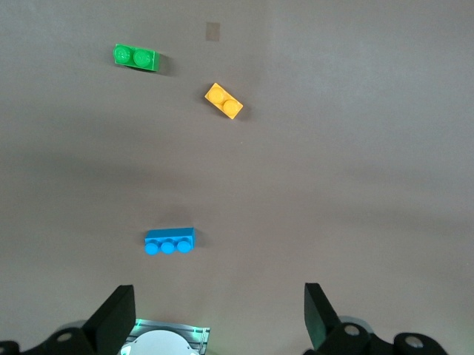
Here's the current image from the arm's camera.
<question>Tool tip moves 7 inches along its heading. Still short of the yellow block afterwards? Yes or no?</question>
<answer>Yes.</answer>
